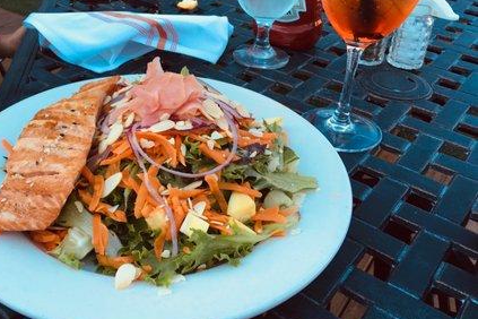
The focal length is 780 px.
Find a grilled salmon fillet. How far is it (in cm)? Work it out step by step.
Position in the image: (46, 162)
Edges: (2, 230), (110, 77)
Apparent span = √((110 − 2)² + (230 − 77)²) = 187 px
Actual span ≈ 13.7 cm
Depth = focal length × actual span / apparent span = 780 × 13.7 / 187 = 57.1 cm
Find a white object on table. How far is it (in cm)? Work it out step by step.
Position in the image: (128, 36)
Edges: (24, 23), (229, 34)
Apparent span = √((229 − 24)² + (34 − 23)²) = 205 px
Actual span ≈ 21.1 cm
Depth = focal length × actual span / apparent span = 780 × 21.1 / 205 = 80.3 cm
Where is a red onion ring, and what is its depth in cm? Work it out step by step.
Position in the image: (153, 190)
Edges: (130, 131), (177, 252)
Apparent span = √((177 − 130)² + (252 − 131)²) = 130 px
Actual span ≈ 9.8 cm
Depth = focal length × actual span / apparent span = 780 × 9.8 / 130 = 58.8 cm
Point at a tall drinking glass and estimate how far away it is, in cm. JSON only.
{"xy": [368, 1], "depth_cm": 63.6}
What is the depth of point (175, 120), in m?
0.60
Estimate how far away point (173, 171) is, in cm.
57.4
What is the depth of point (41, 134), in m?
0.60
